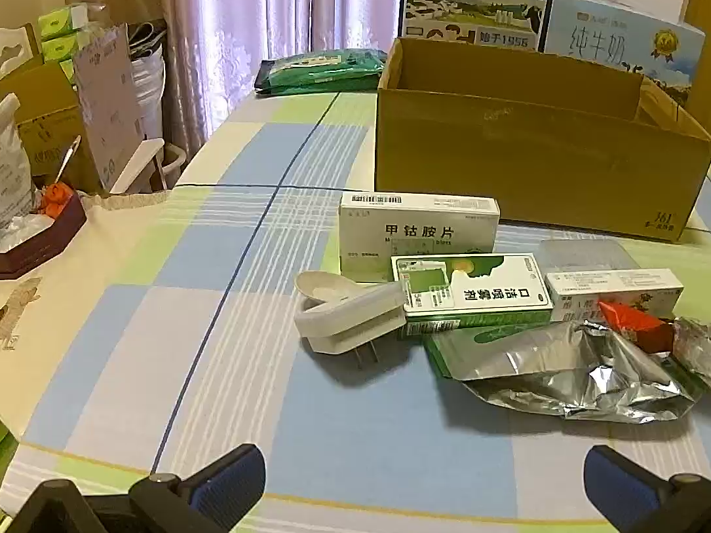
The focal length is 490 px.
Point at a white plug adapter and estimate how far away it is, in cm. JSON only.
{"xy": [350, 321], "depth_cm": 29.6}
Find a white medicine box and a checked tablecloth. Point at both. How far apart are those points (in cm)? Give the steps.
White medicine box: pixel (419, 232), depth: about 37.1 cm
Checked tablecloth: pixel (200, 330), depth: about 34.6 cm
Difference in the image plane: about 18.4 cm
Depth difference = 37.1 - 34.6 = 2.5 cm
Total distance = sqrt(difference in the image plane^2 + depth difference^2) = sqrt(18.4^2 + 2.5^2) = 18.6 cm
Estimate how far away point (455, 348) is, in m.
0.307
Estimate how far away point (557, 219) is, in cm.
48.1
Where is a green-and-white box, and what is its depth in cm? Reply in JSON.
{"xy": [468, 294], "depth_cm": 35.1}
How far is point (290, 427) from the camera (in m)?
0.296
